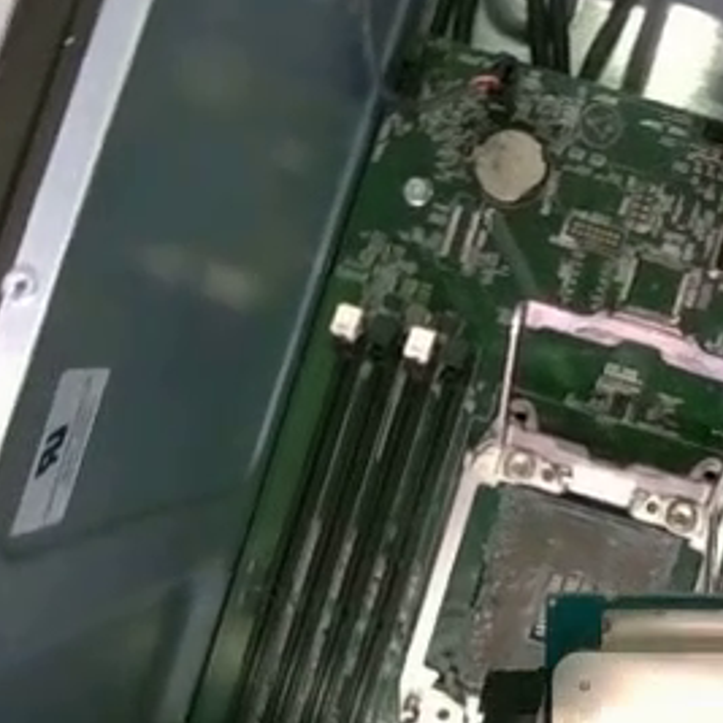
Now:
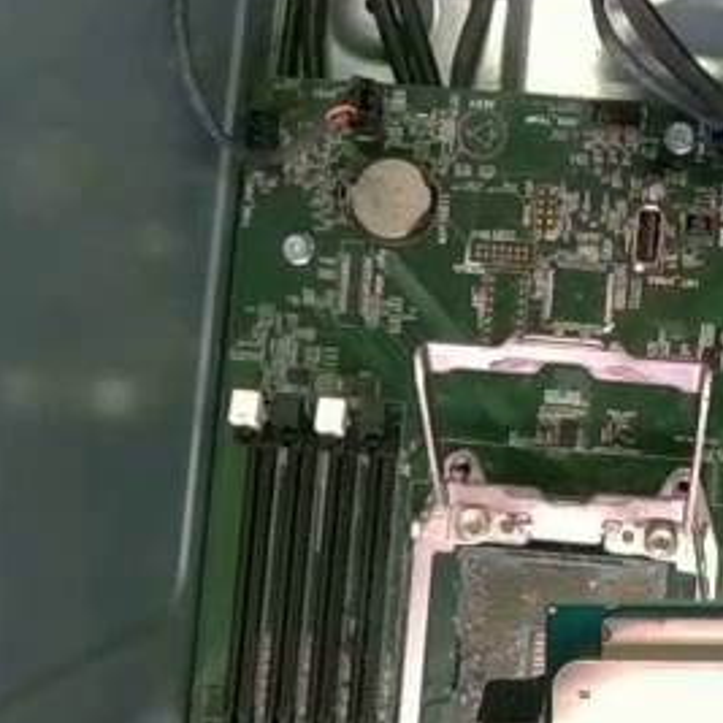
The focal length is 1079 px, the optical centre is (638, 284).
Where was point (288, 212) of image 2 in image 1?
[415, 157]
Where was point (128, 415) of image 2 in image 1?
[247, 306]
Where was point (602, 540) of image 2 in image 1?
[629, 505]
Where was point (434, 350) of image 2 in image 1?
[533, 307]
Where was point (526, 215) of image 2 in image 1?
[624, 206]
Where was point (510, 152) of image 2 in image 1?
[621, 147]
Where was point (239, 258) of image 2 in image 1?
[363, 188]
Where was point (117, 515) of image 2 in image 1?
[226, 389]
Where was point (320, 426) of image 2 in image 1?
[408, 351]
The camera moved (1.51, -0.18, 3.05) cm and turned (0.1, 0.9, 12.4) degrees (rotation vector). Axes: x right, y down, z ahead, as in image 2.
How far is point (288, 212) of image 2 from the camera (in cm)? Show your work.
Same point in image 1: (415, 157)
Lens distortion: small
Corrected for the turn = (415, 157) rotated by (-0.1, -0.9, -12.4) degrees = (375, 211)
Parallax in x = 375 - 288 = 87 px
Pixels from centre = 375 - 638 = -263 px
Depth = (focal length * move right - pixels from centre * move ahead) / parallax = (1079 * 1.51 - (-263) * 3.05) / 87 = (1629.29 - (-802.15)) / 87 = 2431.44 / 87 = 27.9 cm
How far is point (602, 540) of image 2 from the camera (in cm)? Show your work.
Same point in image 1: (629, 505)
Lens distortion: small
Corrected for the turn = (629, 505) rotated by (-0.1, -0.9, -12.4) degrees = (660, 506)
Parallax in x = 660 - 602 = 58 px
Pixels from centre = 660 - 638 = 22 px
Depth = (focal length * move right - pixels from centre * move ahead) / parallax = (1079 * 1.51 - 22 * 3.05) / 58 = (1629.29 - 67.1) / 58 = 1562.19 / 58 = 26.9 cm
